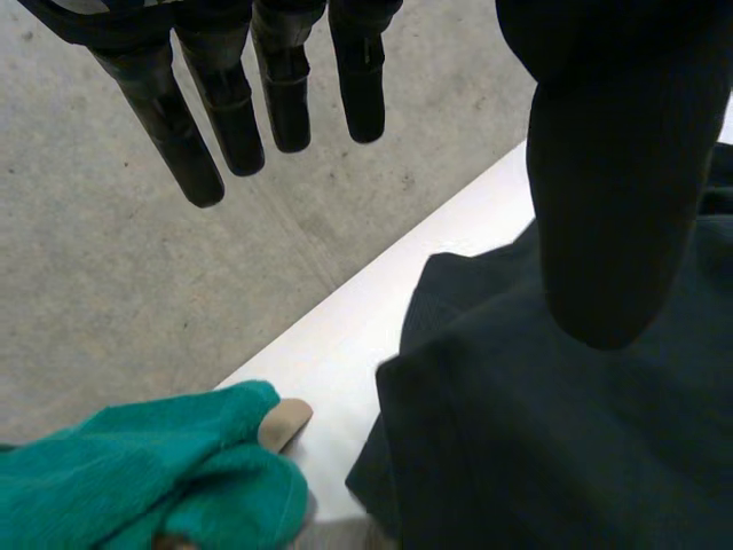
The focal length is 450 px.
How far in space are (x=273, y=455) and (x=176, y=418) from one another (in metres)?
0.085

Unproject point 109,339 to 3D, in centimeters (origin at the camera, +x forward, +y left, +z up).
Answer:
(59.8, 34.6, -8.2)

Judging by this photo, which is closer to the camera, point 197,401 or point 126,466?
point 126,466

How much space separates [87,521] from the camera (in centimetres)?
23.2

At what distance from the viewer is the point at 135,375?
24.25 inches

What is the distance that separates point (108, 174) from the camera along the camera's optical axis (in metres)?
0.577

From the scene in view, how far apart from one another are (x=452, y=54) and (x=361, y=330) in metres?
0.536

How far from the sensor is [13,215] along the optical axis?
0.540 meters

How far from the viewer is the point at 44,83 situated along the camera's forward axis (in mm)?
539

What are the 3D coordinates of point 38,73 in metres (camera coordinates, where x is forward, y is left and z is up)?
(0.535, 0.396, 0.246)

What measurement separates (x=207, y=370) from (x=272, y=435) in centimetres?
31.8

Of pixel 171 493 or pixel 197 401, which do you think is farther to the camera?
pixel 197 401

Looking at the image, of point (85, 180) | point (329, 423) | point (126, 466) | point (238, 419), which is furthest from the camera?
point (85, 180)

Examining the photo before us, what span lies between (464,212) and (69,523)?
60.2cm

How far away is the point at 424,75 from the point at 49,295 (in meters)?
0.649

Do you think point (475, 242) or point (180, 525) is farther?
point (475, 242)

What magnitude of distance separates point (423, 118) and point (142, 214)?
18.53 inches

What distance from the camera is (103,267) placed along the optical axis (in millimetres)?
587

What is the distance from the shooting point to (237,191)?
64.9cm

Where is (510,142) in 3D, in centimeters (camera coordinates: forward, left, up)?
(85.5, -27.2, 26.0)

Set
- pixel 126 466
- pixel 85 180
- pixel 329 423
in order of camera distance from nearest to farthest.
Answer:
pixel 126 466, pixel 329 423, pixel 85 180

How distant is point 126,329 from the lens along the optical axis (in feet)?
1.986

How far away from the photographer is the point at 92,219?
57.5 cm
